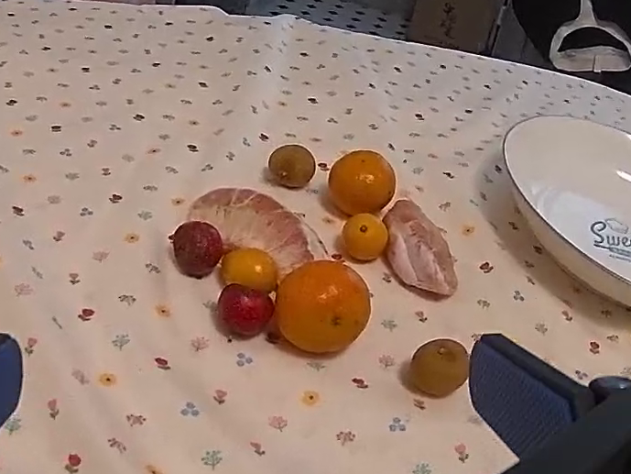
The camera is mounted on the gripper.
The true width of the large orange seen at (324, 303) is 1.7 inches.
Looking through the camera, the small orange seen at (359, 180) is about 15.4 inches away.
Of the white plate and the large orange seen at (324, 303), the more remote from the camera is the white plate.
Taking depth into account, the red fruit seen at (243, 308) and the white plate seen at (629, 221) are 12.3 inches apart.
